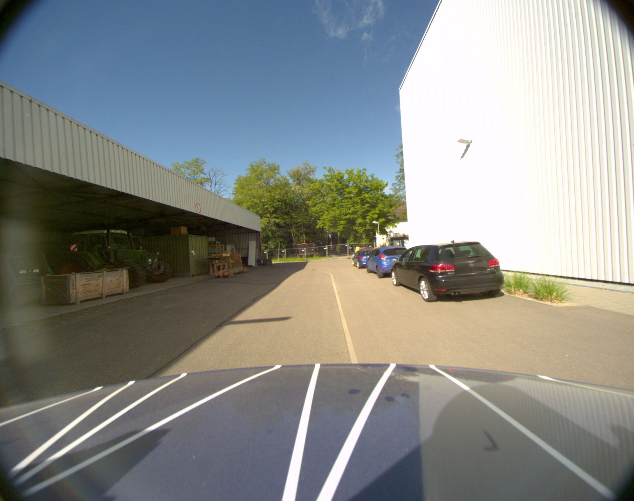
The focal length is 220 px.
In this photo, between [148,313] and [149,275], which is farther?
[149,275]

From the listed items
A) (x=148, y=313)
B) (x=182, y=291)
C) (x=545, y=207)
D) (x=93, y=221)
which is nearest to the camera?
(x=148, y=313)

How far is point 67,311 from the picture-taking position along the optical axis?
22.6 feet

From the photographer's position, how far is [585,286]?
6.16 meters

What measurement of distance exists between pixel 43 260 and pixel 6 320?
11.6ft

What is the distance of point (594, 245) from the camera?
5.79 metres

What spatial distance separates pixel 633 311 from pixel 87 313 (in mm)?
12962

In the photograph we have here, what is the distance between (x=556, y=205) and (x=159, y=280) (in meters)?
17.0

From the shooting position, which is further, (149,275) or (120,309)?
(149,275)

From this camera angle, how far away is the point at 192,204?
12352 millimetres

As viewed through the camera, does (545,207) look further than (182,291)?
No

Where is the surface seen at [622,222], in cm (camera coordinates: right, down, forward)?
(714, -73, 522)

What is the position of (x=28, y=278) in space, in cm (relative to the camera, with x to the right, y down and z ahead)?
(-1051, 91, 807)

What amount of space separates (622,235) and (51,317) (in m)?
14.9

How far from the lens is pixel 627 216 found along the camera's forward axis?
5.16m

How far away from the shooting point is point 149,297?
28.8 feet

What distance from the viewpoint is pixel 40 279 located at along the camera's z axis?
8581mm

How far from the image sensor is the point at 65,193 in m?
10.6

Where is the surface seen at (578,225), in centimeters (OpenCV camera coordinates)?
(719, -75, 614)

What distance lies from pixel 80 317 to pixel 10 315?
2573 millimetres

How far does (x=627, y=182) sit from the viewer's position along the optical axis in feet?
16.8

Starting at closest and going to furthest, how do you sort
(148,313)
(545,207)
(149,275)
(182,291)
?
(148,313) → (545,207) → (182,291) → (149,275)

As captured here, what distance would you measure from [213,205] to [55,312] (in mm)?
9410
